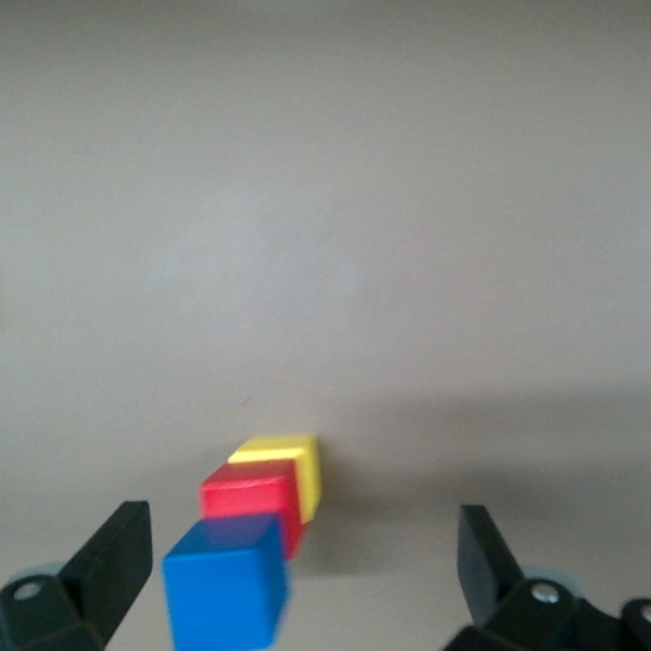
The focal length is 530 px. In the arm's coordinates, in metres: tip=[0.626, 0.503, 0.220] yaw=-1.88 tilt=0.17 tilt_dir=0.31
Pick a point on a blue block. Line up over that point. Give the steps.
Blue block: pixel (225, 577)
Going straight down, the gripper lands at: (358, 415)
Offset right in the image: about -0.053 m
Offset up in the image: about -0.055 m
Image right, in the arm's axes = (cos(yaw), sin(yaw)) = (cos(-1.88), sin(-1.88)) = (-0.304, -0.953)
Image up, in the arm's axes = (-sin(yaw), cos(yaw)) = (0.953, -0.304)
Move = offset right * image right + offset up * image up = -0.053 * (-0.304, -0.953) + (-0.055) * (0.953, -0.304) = (-0.036, 0.067) m
New position = tip + move = (0.626, 0.503) + (-0.036, 0.067) = (0.590, 0.570) m
Length of the move = sqrt((-0.036)^2 + 0.067^2) = 0.076 m
Lined up before moving (within 0.02 m)? 0.076 >= 0.02, so no
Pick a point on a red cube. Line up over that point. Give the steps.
Red cube: pixel (255, 487)
Going straight down, the gripper lands at: (358, 415)
Offset right in the image: about -0.051 m
Offset up in the image: about -0.026 m
Image right, in the arm's axes = (cos(yaw), sin(yaw)) = (cos(-1.88), sin(-1.88)) = (-0.304, -0.953)
Image up, in the arm's axes = (-sin(yaw), cos(yaw)) = (0.953, -0.304)
Move = offset right * image right + offset up * image up = -0.051 * (-0.304, -0.953) + (-0.026) * (0.953, -0.304) = (-0.009, 0.057) m
New position = tip + move = (0.626, 0.503) + (-0.009, 0.057) = (0.617, 0.560) m
Length of the move = sqrt((-0.009)^2 + 0.057^2) = 0.058 m
Lined up before moving (within 0.02 m)? 0.058 >= 0.02, so no
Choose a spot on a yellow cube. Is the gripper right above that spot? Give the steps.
Yellow cube: pixel (262, 448)
Going straight down, the gripper lands at: (358, 415)
Offset right in the image: about -0.064 m
Offset up in the image: about -0.017 m
Image right, in the arm's axes = (cos(yaw), sin(yaw)) = (cos(-1.88), sin(-1.88)) = (-0.304, -0.953)
Image up, in the arm's axes = (-sin(yaw), cos(yaw)) = (0.953, -0.304)
Move = offset right * image right + offset up * image up = -0.064 * (-0.304, -0.953) + (-0.017) * (0.953, -0.304) = (0.003, 0.066) m
New position = tip + move = (0.626, 0.503) + (0.003, 0.066) = (0.629, 0.569) m
Length of the move = sqrt(0.003^2 + 0.066^2) = 0.066 m
Lined up (within 0.02 m)? 0.066 >= 0.02, so no
